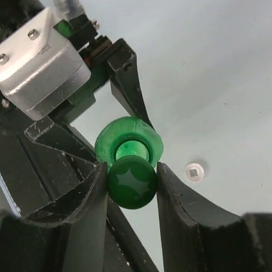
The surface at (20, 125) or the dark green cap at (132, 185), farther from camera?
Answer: The farther one is the surface at (20, 125).
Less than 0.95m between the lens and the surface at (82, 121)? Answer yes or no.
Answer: yes
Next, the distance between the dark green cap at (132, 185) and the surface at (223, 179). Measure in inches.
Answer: Looks like 12.0in.
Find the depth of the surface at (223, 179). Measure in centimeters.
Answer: Somewhere near 39.2cm.
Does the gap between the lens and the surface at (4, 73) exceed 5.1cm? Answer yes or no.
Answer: yes
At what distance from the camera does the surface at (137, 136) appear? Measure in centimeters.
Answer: I'd say 19.8cm.
